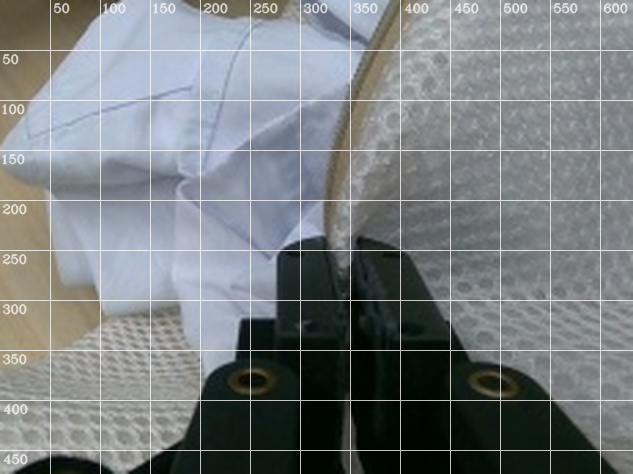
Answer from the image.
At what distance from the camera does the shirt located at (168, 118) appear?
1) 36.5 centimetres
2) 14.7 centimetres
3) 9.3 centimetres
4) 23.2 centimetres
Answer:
2)
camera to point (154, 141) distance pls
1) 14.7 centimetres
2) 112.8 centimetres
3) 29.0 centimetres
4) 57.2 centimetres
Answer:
1)
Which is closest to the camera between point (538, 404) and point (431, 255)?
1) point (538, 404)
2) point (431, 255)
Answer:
1)
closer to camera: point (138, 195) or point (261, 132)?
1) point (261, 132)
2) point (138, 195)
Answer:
1)
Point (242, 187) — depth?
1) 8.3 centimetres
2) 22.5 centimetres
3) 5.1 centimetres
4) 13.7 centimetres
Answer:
4)
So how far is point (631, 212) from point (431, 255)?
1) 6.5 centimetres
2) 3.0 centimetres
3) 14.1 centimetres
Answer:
1)
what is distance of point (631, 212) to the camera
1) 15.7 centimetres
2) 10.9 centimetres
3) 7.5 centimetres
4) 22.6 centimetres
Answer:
1)
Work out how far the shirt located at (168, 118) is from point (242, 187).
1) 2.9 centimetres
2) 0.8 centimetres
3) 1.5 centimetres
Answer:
1)
